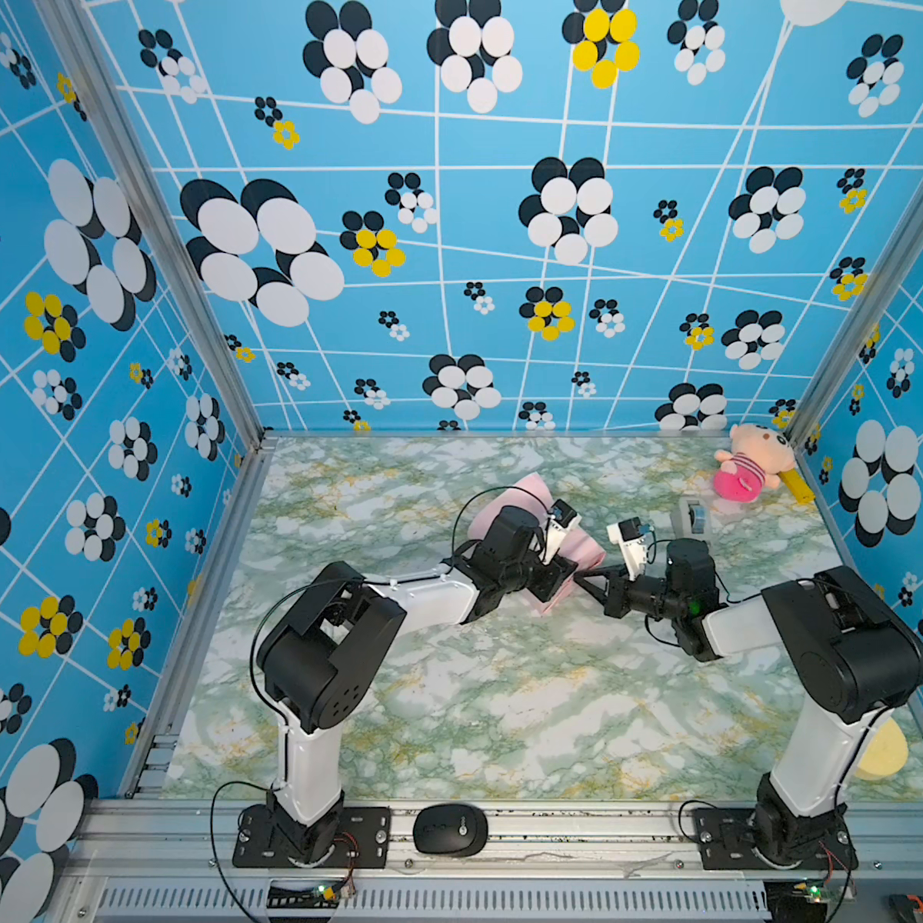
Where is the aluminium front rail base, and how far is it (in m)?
(448, 863), 0.738 m
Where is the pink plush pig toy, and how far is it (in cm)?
(757, 458), 109.5 cm
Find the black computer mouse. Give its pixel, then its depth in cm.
(457, 829), 73.9 cm
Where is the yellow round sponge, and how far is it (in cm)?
(886, 751), 79.1 cm
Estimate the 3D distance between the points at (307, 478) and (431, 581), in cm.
61.6
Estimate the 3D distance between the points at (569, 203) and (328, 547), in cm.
72.1
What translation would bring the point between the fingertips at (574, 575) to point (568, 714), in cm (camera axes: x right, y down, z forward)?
-2.1, 19.9, -7.9
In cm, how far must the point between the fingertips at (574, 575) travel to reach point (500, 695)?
22.5
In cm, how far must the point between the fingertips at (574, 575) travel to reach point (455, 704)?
27.9
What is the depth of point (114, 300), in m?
0.841
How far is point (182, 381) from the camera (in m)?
1.004
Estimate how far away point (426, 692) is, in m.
0.880
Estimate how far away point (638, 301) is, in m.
1.029
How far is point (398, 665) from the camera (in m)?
0.909
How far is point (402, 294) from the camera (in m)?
1.021
